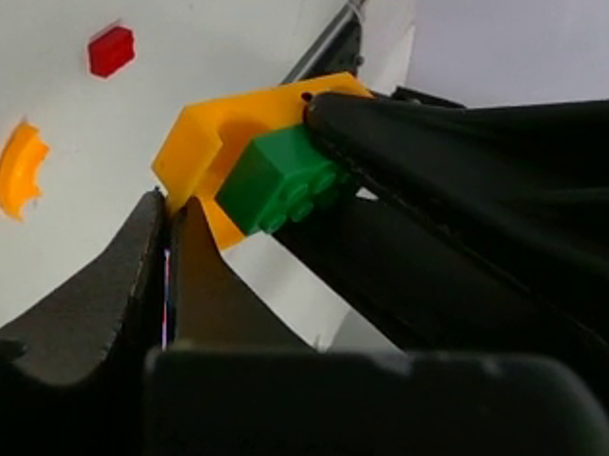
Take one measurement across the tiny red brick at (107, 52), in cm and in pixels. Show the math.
Physical size ≈ 2.7 cm
Edges: (89, 66), (132, 34)
Size in the image = √((132 - 89)² + (66 - 34)²) = 54 px
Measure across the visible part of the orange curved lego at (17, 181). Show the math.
Physical size ≈ 4.1 cm
Edges: (10, 215), (30, 126)
Size in the image = √((30 - 10)² + (215 - 126)²) = 91 px
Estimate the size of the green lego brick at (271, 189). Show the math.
Physical size ≈ 1.9 cm
Edges: (235, 224), (314, 149)
Size in the image = √((314 - 235)² + (224 - 149)²) = 109 px
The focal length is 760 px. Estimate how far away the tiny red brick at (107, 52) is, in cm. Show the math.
Distance = focal length · physical size / size in the image = 760 · 2.7 / 54 = 38.0 cm
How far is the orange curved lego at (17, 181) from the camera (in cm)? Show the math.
Distance = focal length · physical size / size in the image = 760 · 4.1 / 91 = 34.2 cm
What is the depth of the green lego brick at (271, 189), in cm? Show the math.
Distance = focal length · physical size / size in the image = 760 · 1.9 / 109 = 13.2 cm
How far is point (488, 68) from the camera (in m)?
0.880
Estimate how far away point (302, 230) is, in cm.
13.8
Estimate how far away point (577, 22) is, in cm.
79.0
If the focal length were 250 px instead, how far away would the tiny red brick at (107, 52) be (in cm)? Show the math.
Distance = focal length · physical size / size in the image = 250 · 2.7 / 54 = 12.5 cm
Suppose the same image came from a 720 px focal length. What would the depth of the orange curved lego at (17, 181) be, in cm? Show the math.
Distance = focal length · physical size / size in the image = 720 · 4.1 / 91 = 32.4 cm
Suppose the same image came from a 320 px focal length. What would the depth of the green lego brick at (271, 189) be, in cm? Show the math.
Distance = focal length · physical size / size in the image = 320 · 1.9 / 109 = 5.6 cm
